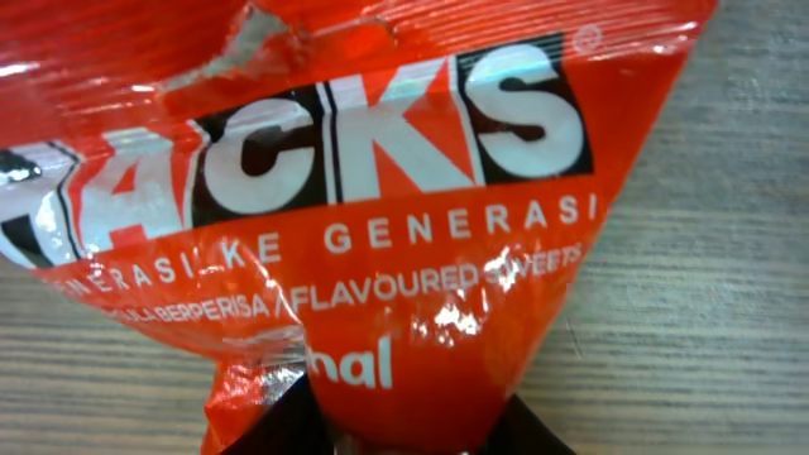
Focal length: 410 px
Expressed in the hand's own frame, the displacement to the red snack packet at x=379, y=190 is zero centimetres left, five centimetres up and one centimetre back.
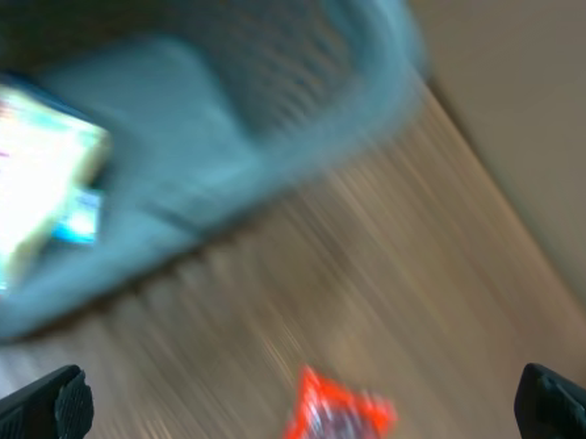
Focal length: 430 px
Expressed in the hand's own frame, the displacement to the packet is three centimetres right, thirty-one centimetres down and twenty-five centimetres forward.
